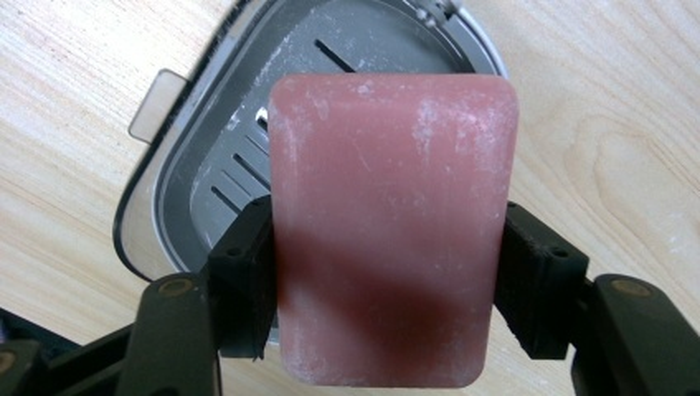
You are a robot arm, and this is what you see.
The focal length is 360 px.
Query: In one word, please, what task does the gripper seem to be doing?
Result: Placing
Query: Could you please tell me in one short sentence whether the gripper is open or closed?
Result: The gripper is closed around a pinkish-red bar.
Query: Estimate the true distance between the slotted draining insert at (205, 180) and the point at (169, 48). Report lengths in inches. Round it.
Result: 2 inches
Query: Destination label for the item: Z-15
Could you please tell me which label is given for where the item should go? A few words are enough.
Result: Label Z-15
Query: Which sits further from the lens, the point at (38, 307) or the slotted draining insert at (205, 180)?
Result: the point at (38, 307)
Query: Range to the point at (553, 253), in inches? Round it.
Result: 3 inches
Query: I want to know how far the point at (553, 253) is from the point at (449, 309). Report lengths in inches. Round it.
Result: 1 inch
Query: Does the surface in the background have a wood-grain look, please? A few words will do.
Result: Yes, it does.
